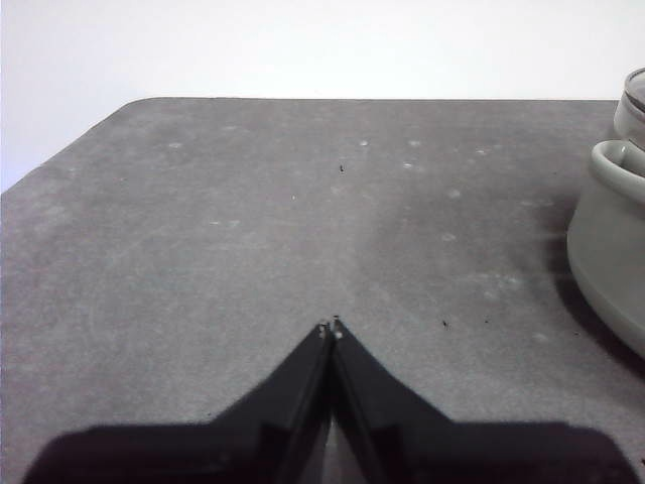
> Estimate depth: the spot at pixel (35, 39). Give it in inches.
27.5 inches
> How much larger is the depth of the spot at pixel (309, 94) than that of the spot at pixel (553, 464), in inches?
27.7 inches
> Give the depth of the spot at pixel (482, 407) relative to the camera. Give it in inches.
9.9 inches
